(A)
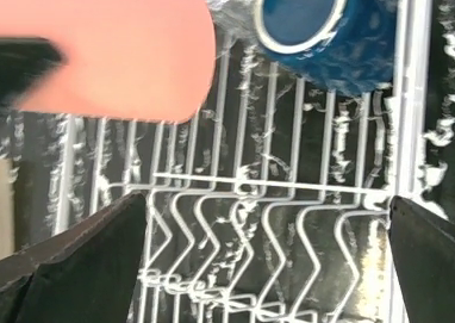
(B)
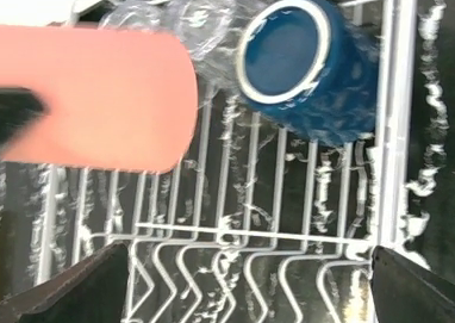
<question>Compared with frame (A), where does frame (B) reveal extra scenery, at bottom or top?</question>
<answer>top</answer>
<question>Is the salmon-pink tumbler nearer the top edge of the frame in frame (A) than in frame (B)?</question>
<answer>yes</answer>
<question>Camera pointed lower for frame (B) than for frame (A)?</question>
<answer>no</answer>
